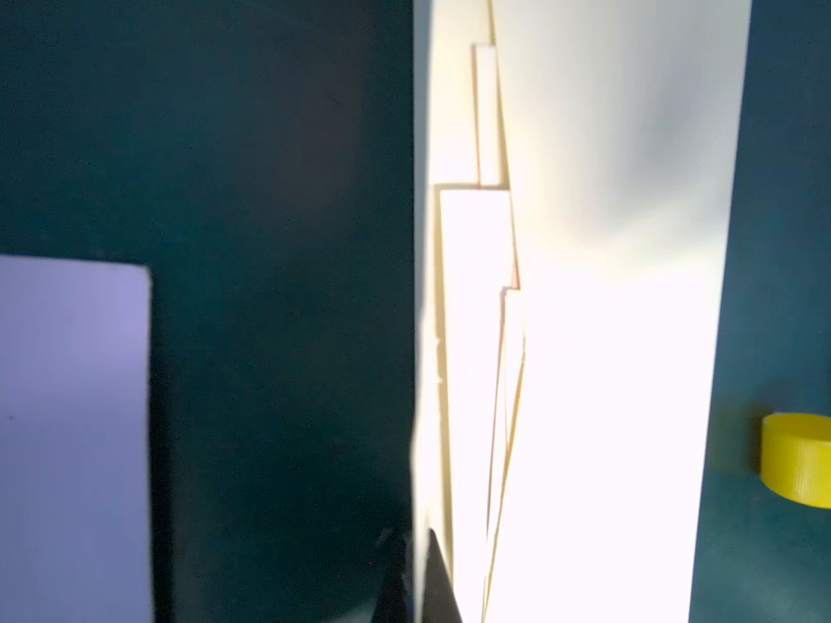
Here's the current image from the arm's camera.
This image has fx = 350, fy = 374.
Prompt: Suppose a lens blur is added that grows stronger with distance from the camera. Which of the purple card at pixel 30,432 or the envelope at pixel 598,377 would be more blurred?
Response: the envelope

Prompt: From the camera's view, which side of the envelope at pixel 598,377 should you push, right or left, to slide it away from the purple card at pixel 30,432?
Response: left

Prompt: Which side edge of the image does the cap at pixel 814,461 fail to be nearer to than the purple card at pixel 30,432, right or left?
Response: left

Prompt: To close the gap between the cap at pixel 814,461 and the envelope at pixel 598,377 by moving only the envelope at pixel 598,377, which way should the arm slide it in the image, right or left?
Response: right

